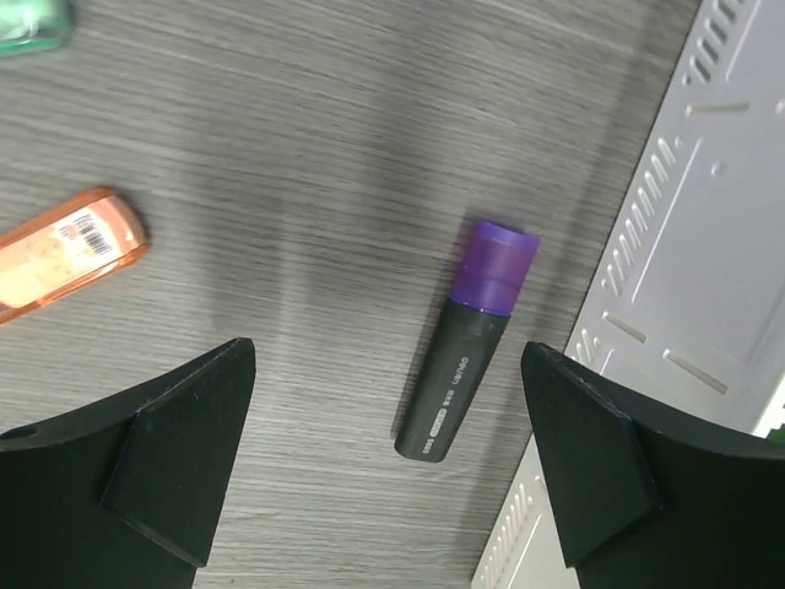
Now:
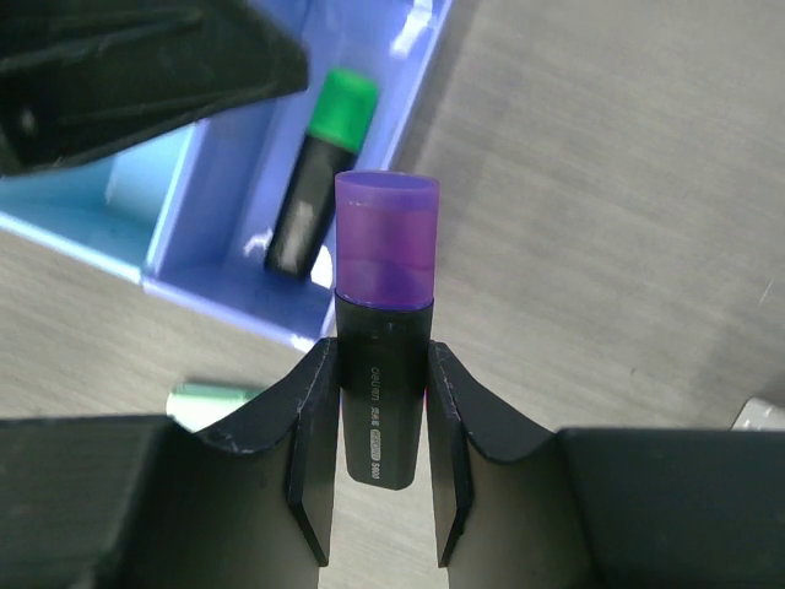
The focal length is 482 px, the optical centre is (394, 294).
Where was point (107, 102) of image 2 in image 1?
moved
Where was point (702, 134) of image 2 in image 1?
out of view
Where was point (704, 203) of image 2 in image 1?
out of view
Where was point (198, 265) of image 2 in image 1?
out of view
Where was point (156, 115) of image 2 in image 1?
moved
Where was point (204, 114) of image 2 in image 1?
moved
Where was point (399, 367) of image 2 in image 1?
moved
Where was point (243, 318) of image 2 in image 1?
out of view
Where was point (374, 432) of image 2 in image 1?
moved
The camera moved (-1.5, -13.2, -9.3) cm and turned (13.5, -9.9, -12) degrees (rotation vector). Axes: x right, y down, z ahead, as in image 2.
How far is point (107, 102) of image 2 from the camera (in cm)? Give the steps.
Same point in image 1: it moved, so can't triangulate
Estimated depth ≈ 11.4 cm
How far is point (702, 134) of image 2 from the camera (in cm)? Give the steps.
Same point in image 1: out of view, so can't triangulate
Estimated depth ≈ 24.5 cm
